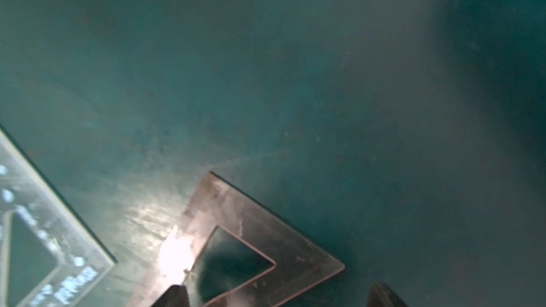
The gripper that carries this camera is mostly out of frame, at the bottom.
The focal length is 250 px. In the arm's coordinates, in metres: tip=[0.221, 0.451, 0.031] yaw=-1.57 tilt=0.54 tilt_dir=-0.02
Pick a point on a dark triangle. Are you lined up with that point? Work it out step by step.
Dark triangle: at (254, 221)
Going straight down, the gripper lands at: (270, 283)
Offset right in the image ≈ -0.008 m
Offset up in the image ≈ 0.026 m
Image right, in the arm's axes = (cos(yaw), sin(yaw)) = (cos(-1.57), sin(-1.57)) = (0.001, -1.000)
Image up, in the arm's axes = (-sin(yaw), cos(yaw)) = (1.000, 0.001)
Move = offset right × image right + offset up × image up = -0.008 × (0.001, -1.000) + 0.026 × (1.000, 0.001) = (0.026, 0.008) m
Target = tip + move = (0.221, 0.451) + (0.026, 0.008) = (0.247, 0.459) m
Distance to move = √(0.026² + 0.008²) = 0.027 m
Lined up (within 0.02 m)? 0.027 ≥ 0.02, so no
